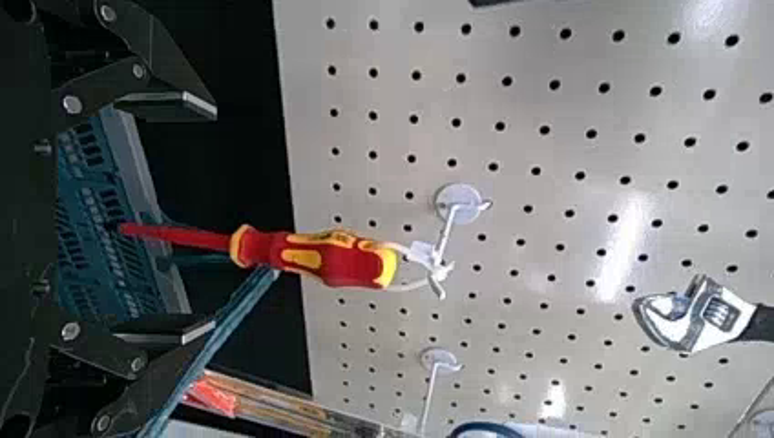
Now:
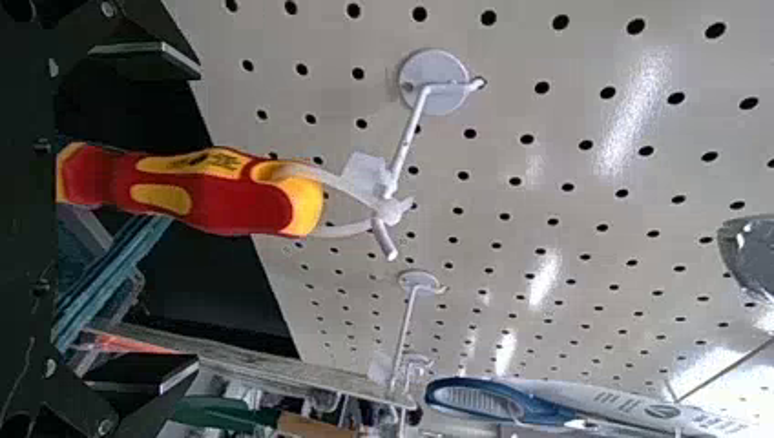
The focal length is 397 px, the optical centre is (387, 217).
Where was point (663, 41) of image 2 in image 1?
[598, 184]
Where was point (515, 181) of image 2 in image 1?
[514, 273]
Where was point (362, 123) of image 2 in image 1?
[408, 227]
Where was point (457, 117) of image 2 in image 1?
[474, 226]
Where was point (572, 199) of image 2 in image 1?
[556, 288]
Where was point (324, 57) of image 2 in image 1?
[388, 184]
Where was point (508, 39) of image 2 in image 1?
[506, 180]
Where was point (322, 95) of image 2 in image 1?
[383, 208]
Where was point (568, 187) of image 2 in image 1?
[551, 277]
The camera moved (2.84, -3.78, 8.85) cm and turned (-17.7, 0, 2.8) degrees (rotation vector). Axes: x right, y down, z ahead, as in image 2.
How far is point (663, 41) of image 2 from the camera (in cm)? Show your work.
Match in image 1: (598, 184)
Lens distortion: small
With the camera's turn undone = (598, 184) rotated by (17.7, 0, -2.8) degrees = (610, 41)
Shift in x = 610 - 663 = -53 px
Pixels from centre = 610 - 387 = 223 px
Depth = (focal length * move right - pixels from centre * move ahead) / shift = (397 * 2.84 - 223 * 8.85) / (-53) = (1127.48 - 1973.55) / (-53) = -846.07 / (-53) = 16.0 cm
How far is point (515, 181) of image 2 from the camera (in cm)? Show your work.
Match in image 1: (514, 273)
Lens distortion: small
With the camera's turn undone = (514, 273) rotated by (17.7, 0, -2.8) degrees = (514, 143)
Shift in y = 143 - 181 = -38 px
Pixels from centre = 143 - 217 = -74 px
Depth = (focal length * move down - pixels from centre * move ahead) / shift = (397 * (-3.78) - (-74) * 8.85) / (-38) = (-1500.66 - (-654.9)) / (-38) = -845.76 / (-38) = 22.3 cm
